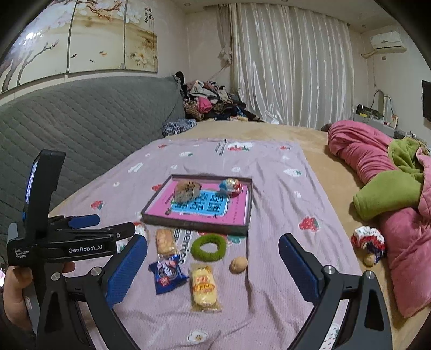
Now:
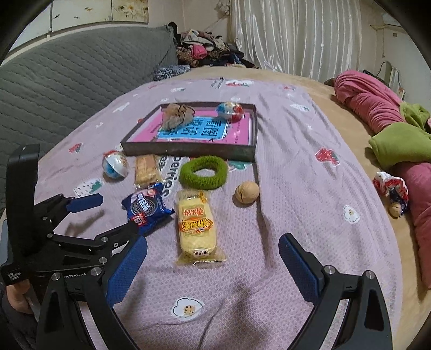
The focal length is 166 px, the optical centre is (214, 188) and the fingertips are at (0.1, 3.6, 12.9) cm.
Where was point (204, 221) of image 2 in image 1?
[209, 285]
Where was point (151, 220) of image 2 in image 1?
[173, 282]
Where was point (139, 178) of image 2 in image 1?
[161, 250]
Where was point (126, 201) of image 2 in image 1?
[153, 266]
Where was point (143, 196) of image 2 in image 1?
[166, 265]
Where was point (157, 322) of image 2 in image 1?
[178, 344]
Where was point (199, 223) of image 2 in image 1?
[206, 286]
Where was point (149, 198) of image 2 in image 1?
[171, 267]
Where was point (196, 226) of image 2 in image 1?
[204, 288]
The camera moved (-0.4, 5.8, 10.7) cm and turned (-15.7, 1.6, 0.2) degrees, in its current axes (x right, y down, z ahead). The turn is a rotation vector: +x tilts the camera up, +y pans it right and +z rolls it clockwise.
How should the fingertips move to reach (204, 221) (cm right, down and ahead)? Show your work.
Match in image 1: (209, 285)
Lens distortion: too large to triangulate
Estimated depth ~ 18.3 cm
Right of the camera ~ -1.1 cm
Down from the camera ~ 3.8 cm
From the fingertips = (right, down, depth) - fingertips = (-1.1, 3.8, 18.3) - (0.1, 3.6, 12.9) = (-1.2, 0.2, 5.4) cm
If I closed now, would that point be between the fingertips? no
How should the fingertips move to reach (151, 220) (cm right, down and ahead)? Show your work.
Match in image 1: (173, 282)
Lens distortion: too large to triangulate
Estimated depth ~ 19.7 cm
Right of the camera ~ -7.9 cm
Down from the camera ~ 4.0 cm
From the fingertips = (right, down, depth) - fingertips = (-7.9, 4.0, 19.7) - (0.1, 3.6, 12.9) = (-8.0, 0.4, 6.8) cm
If I closed now, would that point be between the fingertips? no
